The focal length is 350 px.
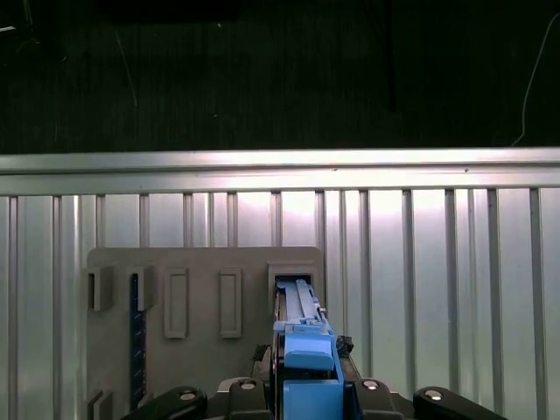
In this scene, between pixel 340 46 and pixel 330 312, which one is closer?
pixel 330 312

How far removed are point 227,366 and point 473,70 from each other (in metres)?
1.246

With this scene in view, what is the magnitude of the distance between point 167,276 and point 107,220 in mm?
79

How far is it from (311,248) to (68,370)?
0.796 feet

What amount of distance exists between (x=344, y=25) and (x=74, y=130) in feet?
3.086

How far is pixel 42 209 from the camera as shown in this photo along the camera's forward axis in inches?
12.16

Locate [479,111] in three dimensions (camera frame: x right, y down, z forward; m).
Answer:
(0.656, -0.338, 1.131)

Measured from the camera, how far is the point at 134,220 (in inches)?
12.20

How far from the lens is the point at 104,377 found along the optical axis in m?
0.297

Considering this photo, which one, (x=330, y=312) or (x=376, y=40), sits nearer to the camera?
(x=330, y=312)

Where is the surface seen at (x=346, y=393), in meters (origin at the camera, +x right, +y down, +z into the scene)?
(0.022, 0.060, 0.115)

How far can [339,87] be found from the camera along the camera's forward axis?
112.0 cm

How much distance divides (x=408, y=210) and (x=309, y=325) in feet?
0.676

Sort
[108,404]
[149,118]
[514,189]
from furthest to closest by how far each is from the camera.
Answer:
[149,118], [514,189], [108,404]

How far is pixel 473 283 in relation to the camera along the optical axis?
0.313m

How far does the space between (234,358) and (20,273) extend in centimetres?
20.6

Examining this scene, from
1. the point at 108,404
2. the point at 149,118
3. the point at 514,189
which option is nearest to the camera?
the point at 108,404

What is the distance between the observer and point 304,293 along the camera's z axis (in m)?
0.219

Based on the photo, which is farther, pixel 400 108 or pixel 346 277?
pixel 400 108

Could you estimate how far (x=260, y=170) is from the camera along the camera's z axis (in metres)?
0.313

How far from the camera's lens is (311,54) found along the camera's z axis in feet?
3.681

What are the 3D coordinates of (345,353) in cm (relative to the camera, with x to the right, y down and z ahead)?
(2.7, 5.7, 14.2)

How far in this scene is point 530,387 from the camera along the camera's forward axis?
310mm
